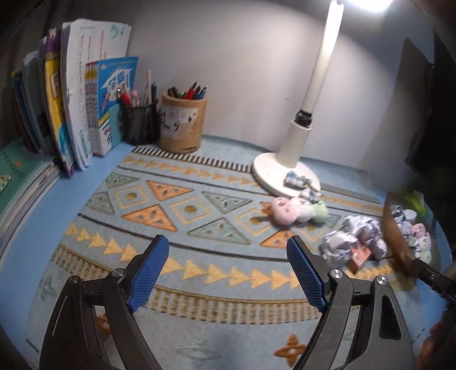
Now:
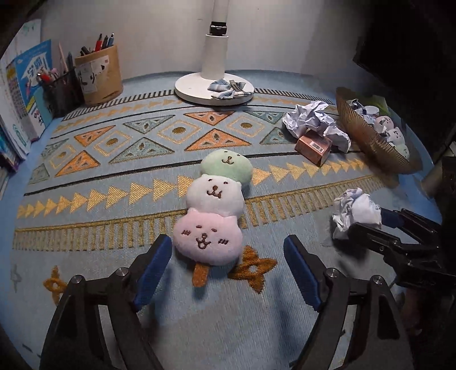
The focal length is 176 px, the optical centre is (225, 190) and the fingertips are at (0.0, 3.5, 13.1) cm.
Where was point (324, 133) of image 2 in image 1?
[367, 243]
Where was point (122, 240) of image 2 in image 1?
[196, 313]
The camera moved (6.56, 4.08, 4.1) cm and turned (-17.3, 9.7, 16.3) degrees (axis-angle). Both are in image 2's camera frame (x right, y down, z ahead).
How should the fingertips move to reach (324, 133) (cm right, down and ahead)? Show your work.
In image 1: (367, 243)
Lens distortion: too large to triangulate
Estimated depth ≈ 22.1 cm
Right of the camera ≈ 14.6 cm
Down from the camera ≈ -8.5 cm
Offset = (right, down, depth) - fingertips = (14.6, -8.5, 22.1) - (0.0, 3.5, 13.1) = (14.6, -12.0, 9.0) cm
Would the fingertips close on that exact spot? no
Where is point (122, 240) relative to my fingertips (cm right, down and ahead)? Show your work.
In image 1: (196, 313)
Lens distortion: too large to triangulate
Estimated depth ≈ 13.4 cm
Right of the camera ≈ -9.3 cm
Down from the camera ≈ 4.5 cm
Offset = (right, down, depth) - fingertips = (-9.3, 4.5, 13.4) - (0.0, 3.5, 13.1) = (-9.3, 1.0, 0.3) cm
Would the fingertips close on that exact spot? no
